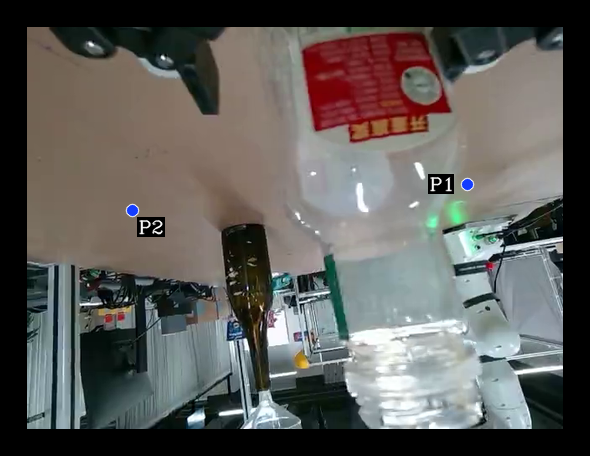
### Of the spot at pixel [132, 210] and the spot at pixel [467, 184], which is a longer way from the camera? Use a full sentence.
Of the spot at pixel [132, 210] and the spot at pixel [467, 184], the more distant from the viewpoint is the spot at pixel [467, 184].

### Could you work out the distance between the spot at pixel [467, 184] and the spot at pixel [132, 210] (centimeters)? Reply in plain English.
Straight-line distance, the spot at pixel [467, 184] to the spot at pixel [132, 210]: 55.5cm.

